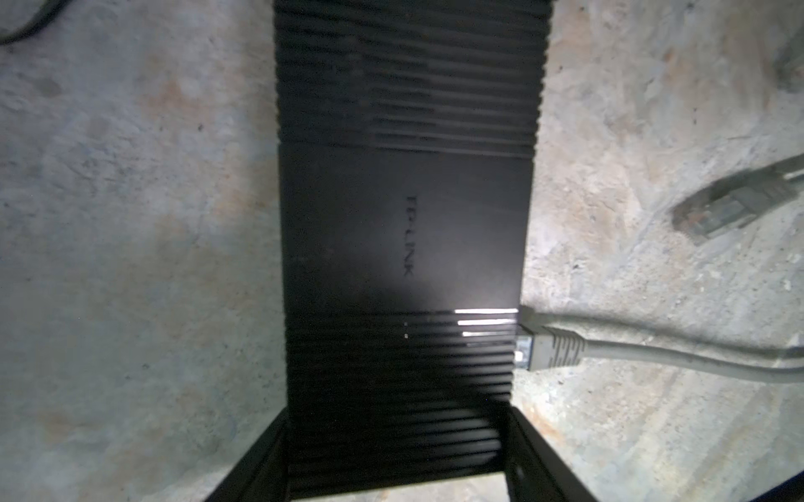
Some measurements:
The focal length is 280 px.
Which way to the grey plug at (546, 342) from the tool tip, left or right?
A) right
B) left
A
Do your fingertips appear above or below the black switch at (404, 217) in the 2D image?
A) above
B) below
B
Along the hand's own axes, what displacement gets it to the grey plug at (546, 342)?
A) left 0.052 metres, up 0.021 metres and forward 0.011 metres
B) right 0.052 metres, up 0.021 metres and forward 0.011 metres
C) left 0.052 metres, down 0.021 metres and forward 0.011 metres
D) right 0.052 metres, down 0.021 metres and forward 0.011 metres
B
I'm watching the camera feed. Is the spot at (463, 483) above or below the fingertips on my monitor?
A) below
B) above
A
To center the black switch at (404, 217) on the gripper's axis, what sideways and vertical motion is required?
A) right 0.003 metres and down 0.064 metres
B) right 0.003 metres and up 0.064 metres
B
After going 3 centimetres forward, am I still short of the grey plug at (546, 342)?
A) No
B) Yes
A
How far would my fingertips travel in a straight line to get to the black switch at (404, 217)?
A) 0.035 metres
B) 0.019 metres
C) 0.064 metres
C
